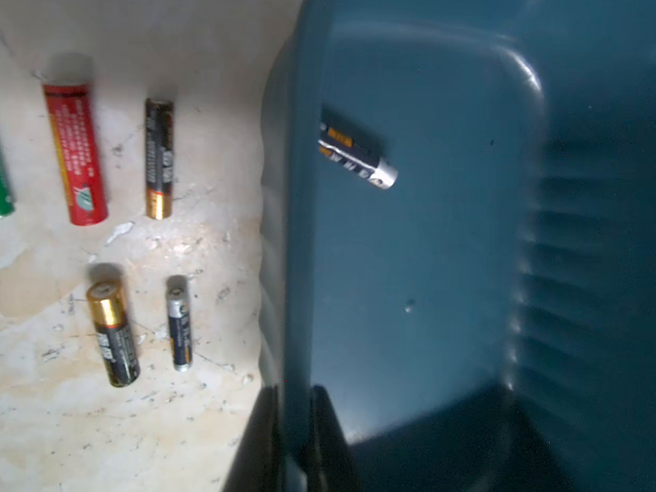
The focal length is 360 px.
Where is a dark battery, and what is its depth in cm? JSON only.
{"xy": [157, 109], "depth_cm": 12.7}
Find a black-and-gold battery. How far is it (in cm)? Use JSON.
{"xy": [104, 296], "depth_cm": 14.8}
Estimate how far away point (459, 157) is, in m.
0.153
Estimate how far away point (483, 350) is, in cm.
17.6
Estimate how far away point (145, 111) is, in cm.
12.8
